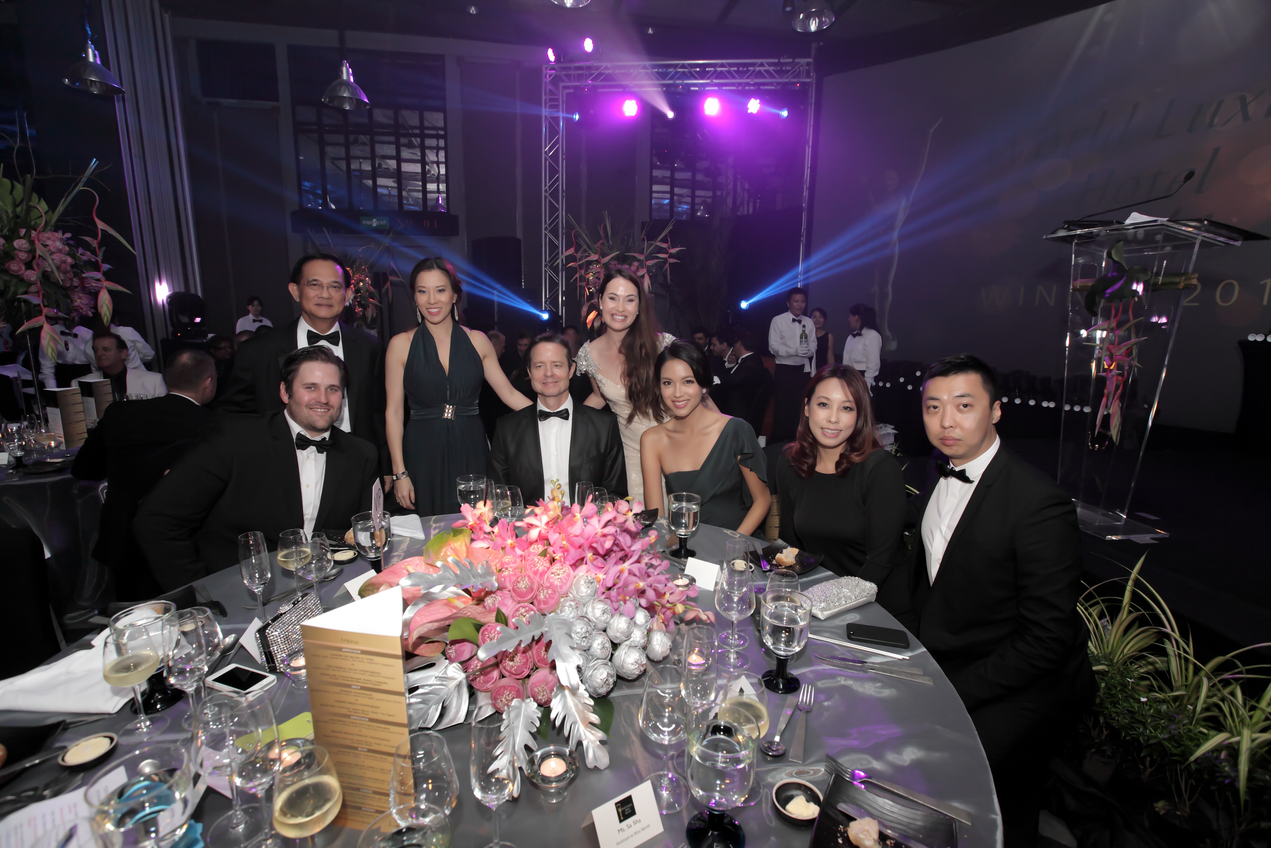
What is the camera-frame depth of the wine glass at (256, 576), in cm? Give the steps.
Opposite edges: (249, 531), (262, 621)
Real size parallel to the image plane ≈ 23.2 cm
Size in pixels = √((262 − 249)² + (621 − 531)²) = 91 px
Focal length ≈ 600 px
Distance = focal length × real size / size in pixels = 600 × 23.2 / 91 = 153.0 cm
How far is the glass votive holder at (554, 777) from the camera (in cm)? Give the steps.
Opposite edges: (552, 745), (552, 803)
Real size parallel to the image plane ≈ 10.2 cm
Size in pixels = 803 − 745 = 58 px
Distance = focal length × real size / size in pixels = 600 × 10.2 / 58 = 105.5 cm
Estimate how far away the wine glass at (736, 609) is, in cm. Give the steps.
Opposite edges: (733, 558), (733, 672)
Real size parallel to the image plane ≈ 28.0 cm
Size in pixels = 672 − 558 = 114 px
Distance = focal length × real size / size in pixels = 600 × 28.0 / 114 = 147.4 cm
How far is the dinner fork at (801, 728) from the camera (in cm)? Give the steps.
Opposite edges: (809, 683), (795, 762)
Real size parallel to the image plane ≈ 17.0 cm
Size in pixels = √((809 − 795)² + (762 − 683)²) = 80 px
Distance = focal length × real size / size in pixels = 600 × 17.0 / 80 = 127.5 cm
